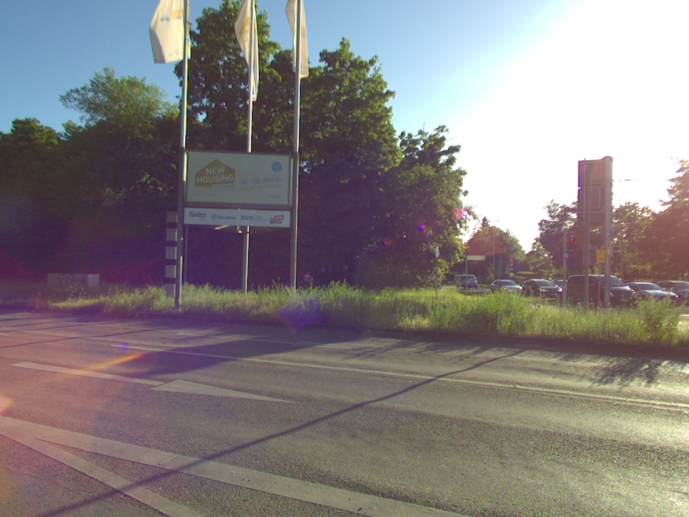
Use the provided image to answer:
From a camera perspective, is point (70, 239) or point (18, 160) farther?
point (18, 160)

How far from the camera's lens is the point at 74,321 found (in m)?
12.8

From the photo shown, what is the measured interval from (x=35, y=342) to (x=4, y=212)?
3731 cm

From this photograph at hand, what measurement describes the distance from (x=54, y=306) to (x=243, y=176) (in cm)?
730

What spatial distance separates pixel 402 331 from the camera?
33.5 ft

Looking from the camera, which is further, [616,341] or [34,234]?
[34,234]

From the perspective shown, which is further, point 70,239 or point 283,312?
point 70,239

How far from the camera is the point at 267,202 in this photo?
14001 millimetres

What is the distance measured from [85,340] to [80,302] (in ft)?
20.3

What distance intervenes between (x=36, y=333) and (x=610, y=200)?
24699 mm

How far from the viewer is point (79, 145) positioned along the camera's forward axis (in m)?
38.5

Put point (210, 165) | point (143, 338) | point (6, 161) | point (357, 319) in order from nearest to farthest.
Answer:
point (143, 338)
point (357, 319)
point (210, 165)
point (6, 161)

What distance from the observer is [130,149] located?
124 feet

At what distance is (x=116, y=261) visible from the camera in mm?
37207

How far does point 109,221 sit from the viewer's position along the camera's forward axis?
36.7m

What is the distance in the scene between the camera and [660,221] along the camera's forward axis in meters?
80.4

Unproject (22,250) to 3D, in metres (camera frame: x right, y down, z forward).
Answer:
(-25.66, -0.59, 38.37)

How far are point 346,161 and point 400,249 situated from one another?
7110 millimetres

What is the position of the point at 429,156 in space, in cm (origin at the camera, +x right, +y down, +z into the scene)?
(681, -800, 3920)

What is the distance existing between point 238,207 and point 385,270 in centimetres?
1956

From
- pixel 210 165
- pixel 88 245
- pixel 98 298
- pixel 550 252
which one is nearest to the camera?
pixel 210 165

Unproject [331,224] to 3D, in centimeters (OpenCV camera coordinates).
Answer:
(-86, -222, 3221)

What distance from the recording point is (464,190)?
41985 mm
